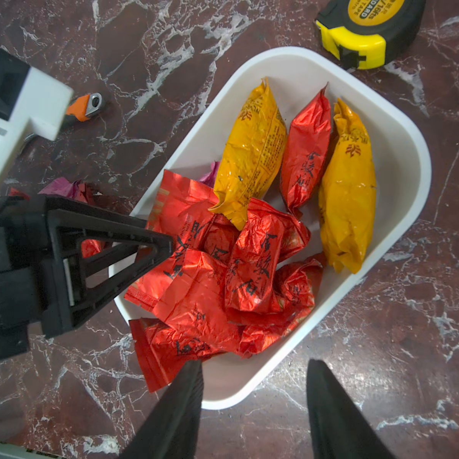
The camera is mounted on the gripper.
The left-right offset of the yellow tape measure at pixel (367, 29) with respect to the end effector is 8.8 cm right.
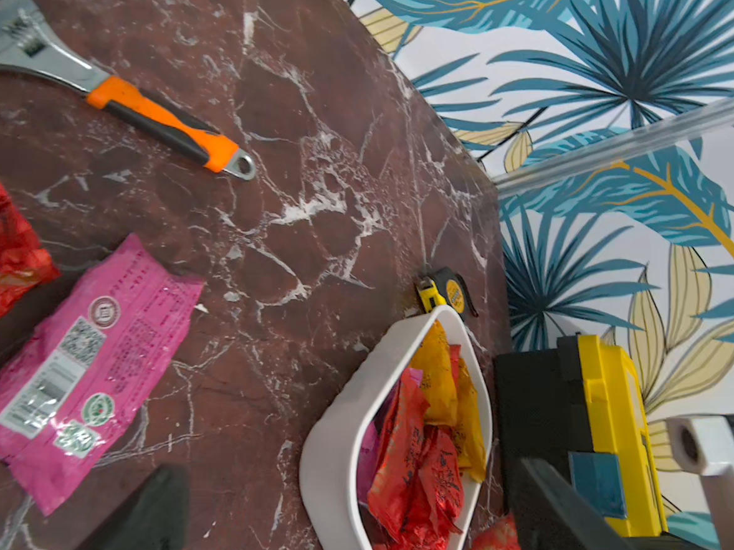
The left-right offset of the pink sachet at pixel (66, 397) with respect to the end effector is 12.9 cm left.
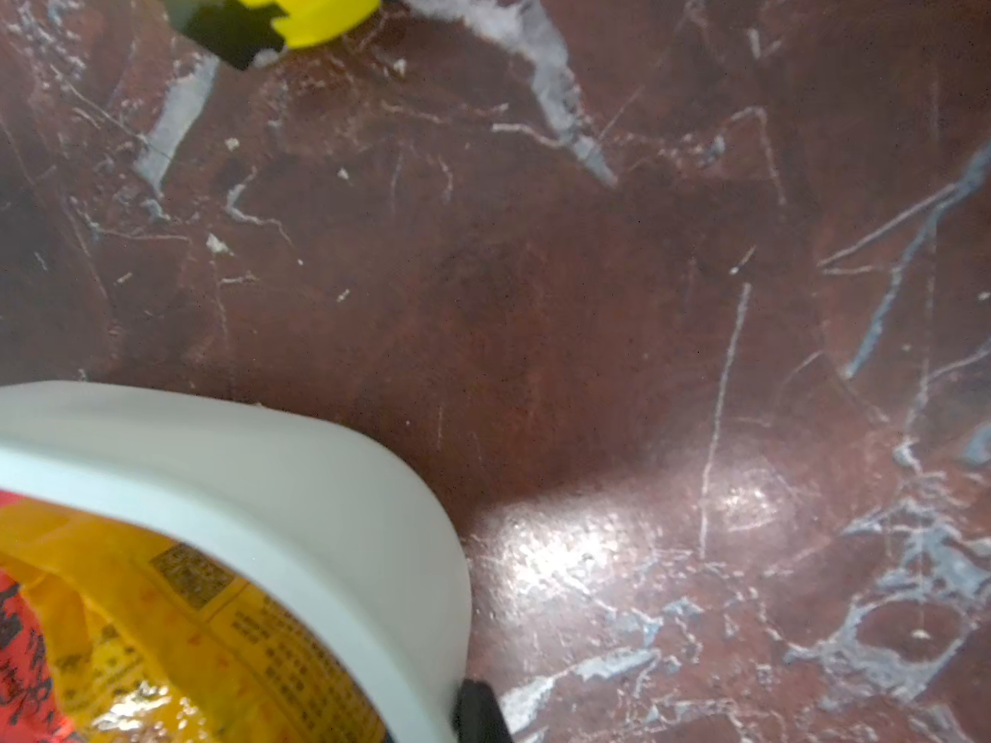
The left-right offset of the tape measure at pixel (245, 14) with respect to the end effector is 3.5 cm left.
